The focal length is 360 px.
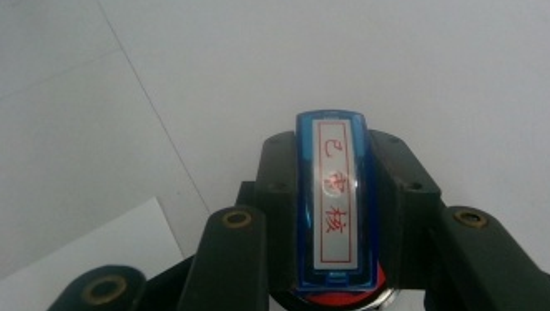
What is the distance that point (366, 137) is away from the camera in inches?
3.58

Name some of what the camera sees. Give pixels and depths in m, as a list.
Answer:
- black case (346, 306): 0.123 m
- stamp (333, 217): 0.084 m

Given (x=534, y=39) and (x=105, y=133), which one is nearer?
(x=105, y=133)

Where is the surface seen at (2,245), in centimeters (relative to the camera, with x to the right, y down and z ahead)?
(-11.8, 3.9, 16.6)

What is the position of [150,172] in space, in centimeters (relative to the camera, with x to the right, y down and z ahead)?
(-5.9, 0.8, 17.7)

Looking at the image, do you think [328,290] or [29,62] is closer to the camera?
[328,290]

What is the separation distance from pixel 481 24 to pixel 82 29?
236 millimetres

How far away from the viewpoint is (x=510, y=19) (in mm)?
211

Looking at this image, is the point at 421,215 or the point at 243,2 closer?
the point at 421,215

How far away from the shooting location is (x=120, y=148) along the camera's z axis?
0.596ft

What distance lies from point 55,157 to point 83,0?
10.0 centimetres

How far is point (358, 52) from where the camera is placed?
0.202 meters

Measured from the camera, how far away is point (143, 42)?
20.6 cm

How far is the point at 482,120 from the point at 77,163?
0.207 m

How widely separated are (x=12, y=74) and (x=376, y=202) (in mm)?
206

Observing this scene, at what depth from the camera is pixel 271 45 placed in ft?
0.670

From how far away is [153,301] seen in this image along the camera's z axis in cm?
6.5

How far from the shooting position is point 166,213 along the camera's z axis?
16.9 cm
